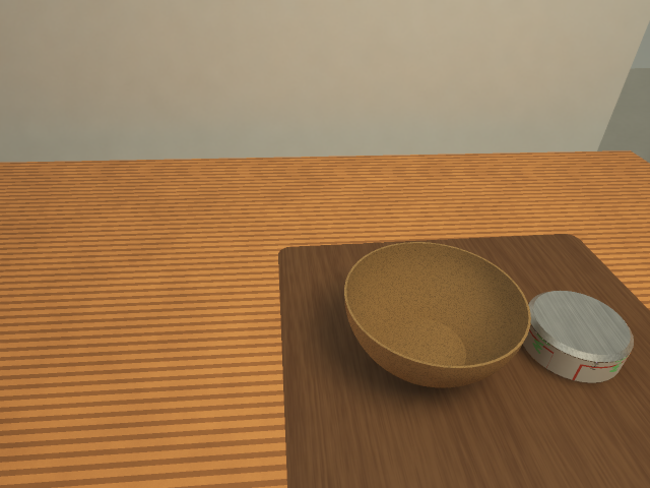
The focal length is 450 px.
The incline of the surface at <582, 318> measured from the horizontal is 0°.
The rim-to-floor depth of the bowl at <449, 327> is 6.3 centimeters.
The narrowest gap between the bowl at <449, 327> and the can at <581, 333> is 2.5 centimeters.
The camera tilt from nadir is 54°.
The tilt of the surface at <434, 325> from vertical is 88°.
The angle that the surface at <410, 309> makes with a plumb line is 47°.
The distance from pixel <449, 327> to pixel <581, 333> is 10.8 centimeters.
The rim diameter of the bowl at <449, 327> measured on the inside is 14.4 centimeters.
